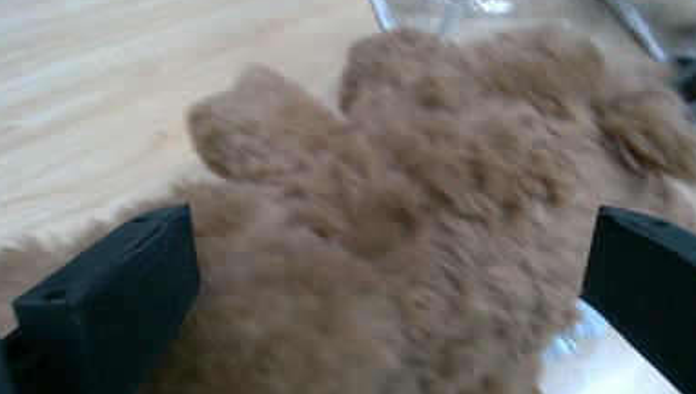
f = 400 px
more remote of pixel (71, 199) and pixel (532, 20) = pixel (532, 20)
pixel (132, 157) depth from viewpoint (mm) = 255
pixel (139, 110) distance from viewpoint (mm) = 277
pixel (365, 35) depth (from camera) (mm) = 346
